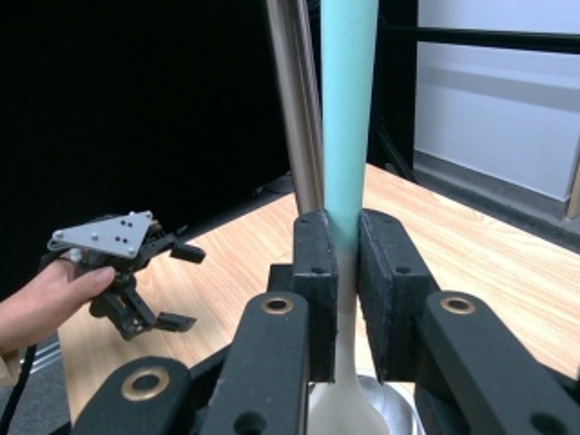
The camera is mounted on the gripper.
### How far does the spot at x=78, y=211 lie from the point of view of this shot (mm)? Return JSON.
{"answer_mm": 1154}

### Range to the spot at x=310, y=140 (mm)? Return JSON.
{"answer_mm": 194}

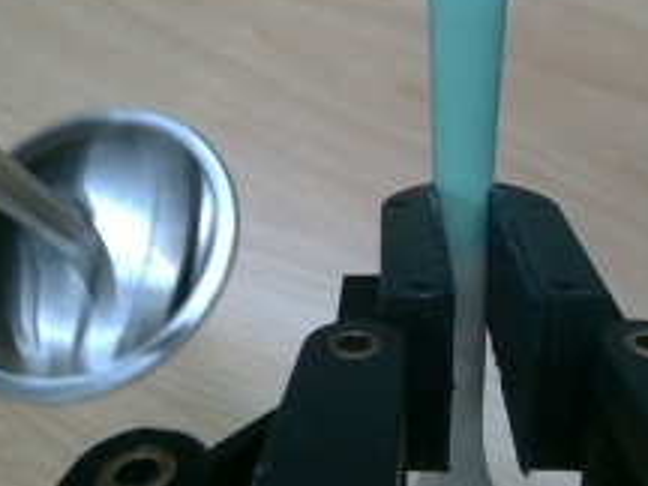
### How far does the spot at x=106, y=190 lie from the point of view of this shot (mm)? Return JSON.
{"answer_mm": 334}

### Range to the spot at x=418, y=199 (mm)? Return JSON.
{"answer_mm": 99}

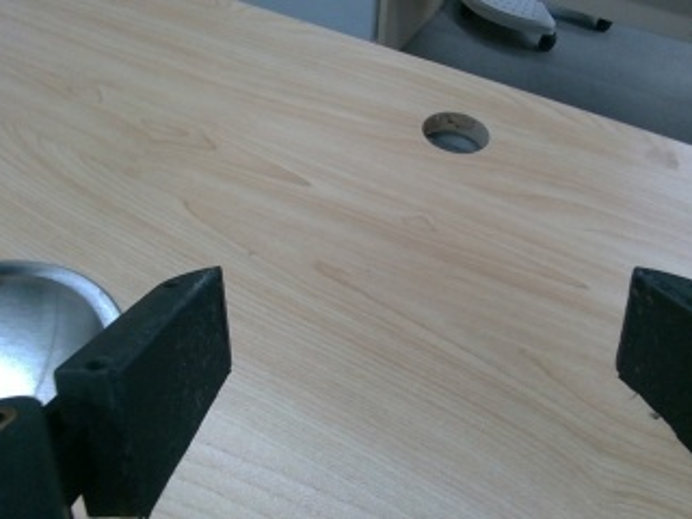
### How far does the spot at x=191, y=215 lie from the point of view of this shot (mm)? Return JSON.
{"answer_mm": 281}

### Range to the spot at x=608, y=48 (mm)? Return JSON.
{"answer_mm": 1670}

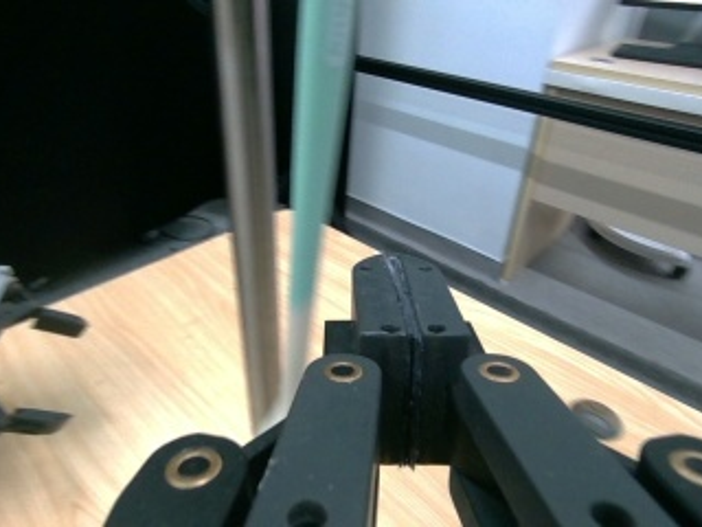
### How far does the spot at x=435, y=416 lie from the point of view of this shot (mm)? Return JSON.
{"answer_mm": 82}

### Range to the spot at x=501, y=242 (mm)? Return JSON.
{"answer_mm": 1643}

